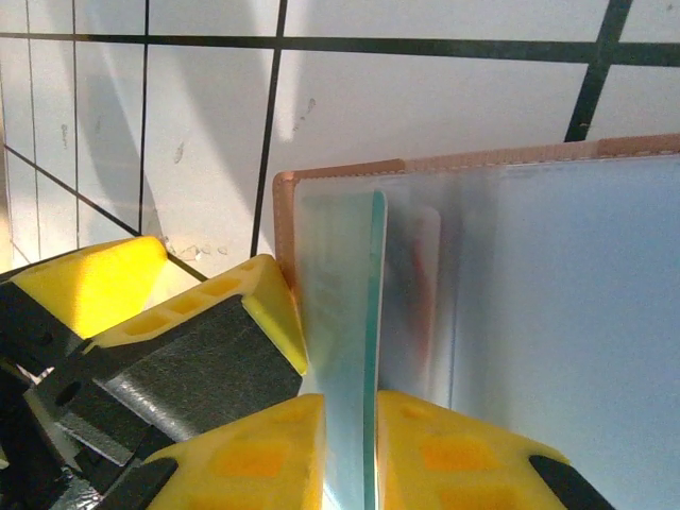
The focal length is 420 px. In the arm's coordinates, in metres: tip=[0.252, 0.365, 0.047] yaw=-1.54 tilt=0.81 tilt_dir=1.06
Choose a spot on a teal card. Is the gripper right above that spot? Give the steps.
Teal card: pixel (374, 319)
Spot straight below the gripper: (414, 380)
Error right in the image ≈ -0.001 m
Error up in the image ≈ 0.019 m
Image right, in the arm's axes = (cos(yaw), sin(yaw)) = (cos(-1.54), sin(-1.54)) = (0.031, -1.000)
Image up, in the arm's axes = (-sin(yaw), cos(yaw)) = (1.000, 0.031)
Move = error right * image right + error up * image up = -0.001 * (0.031, -1.000) + 0.019 * (1.000, 0.031) = (0.019, 0.002) m
Goal = tip + move = (0.252, 0.365) + (0.019, 0.002) = (0.271, 0.367) m
Length of the move = sqrt(0.019^2 + 0.002^2) = 0.019 m
Lined up (within 0.02 m)? 0.019 < 0.02, so yes
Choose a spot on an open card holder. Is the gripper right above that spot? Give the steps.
Open card holder: pixel (530, 266)
Spot straight below the gripper: (414, 380)
Error right in the image ≈ 0.030 m
Error up in the image ≈ 0.032 m
Image right, in the arm's axes = (cos(yaw), sin(yaw)) = (cos(-1.54), sin(-1.54)) = (0.031, -1.000)
Image up, in the arm's axes = (-sin(yaw), cos(yaw)) = (1.000, 0.031)
Move = error right * image right + error up * image up = 0.030 * (0.031, -1.000) + 0.032 * (1.000, 0.031) = (0.033, -0.029) m
Goal = tip + move = (0.252, 0.365) + (0.033, -0.029) = (0.285, 0.336) m
Length of the move = sqrt(0.033^2 + (-0.029)^2) = 0.044 m
Lined up (within 0.02 m)? 0.044 >= 0.02, so no
